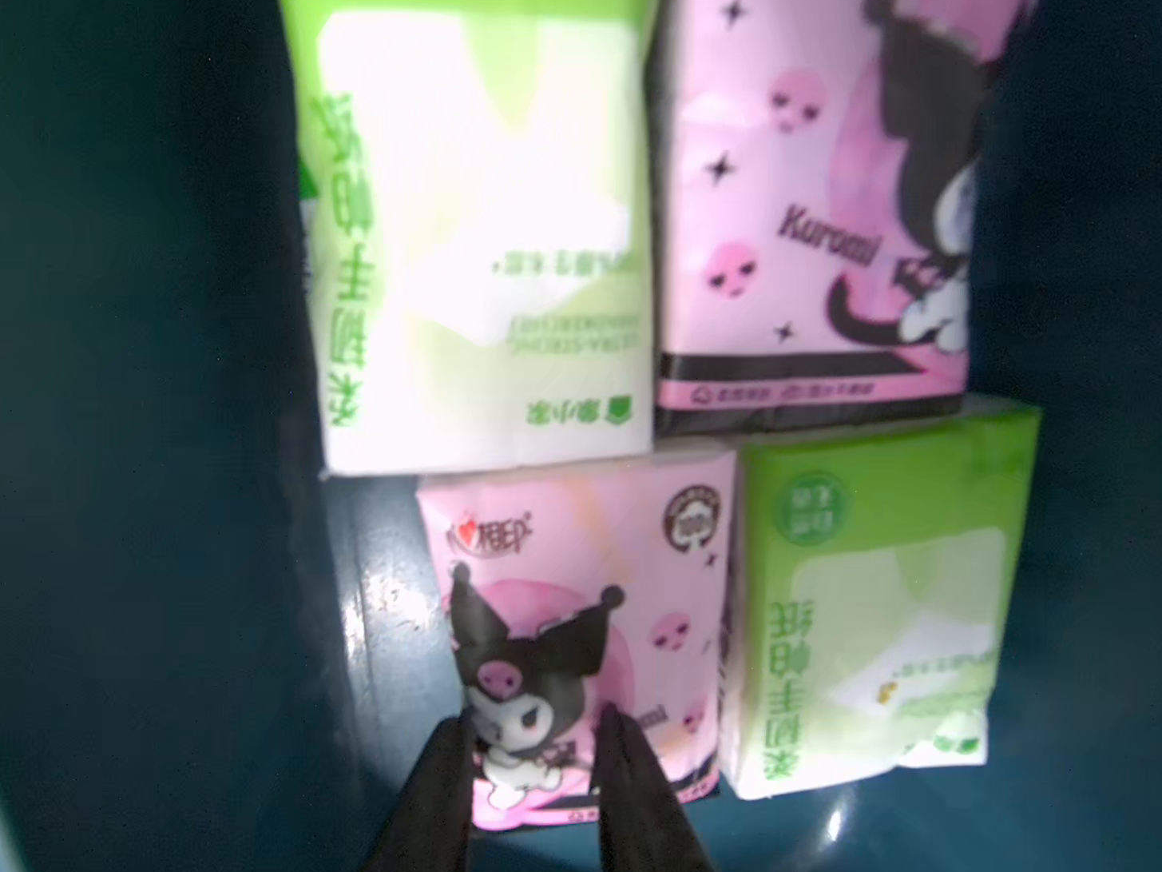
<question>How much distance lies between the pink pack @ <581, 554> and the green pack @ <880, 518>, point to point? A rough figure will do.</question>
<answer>Close to 5cm.</answer>
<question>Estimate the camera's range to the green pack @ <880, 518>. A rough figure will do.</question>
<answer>It's 9cm away.</answer>
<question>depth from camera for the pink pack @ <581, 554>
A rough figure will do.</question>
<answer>Estimated at 8cm.</answer>
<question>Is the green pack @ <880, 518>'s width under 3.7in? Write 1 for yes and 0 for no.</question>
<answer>1</answer>
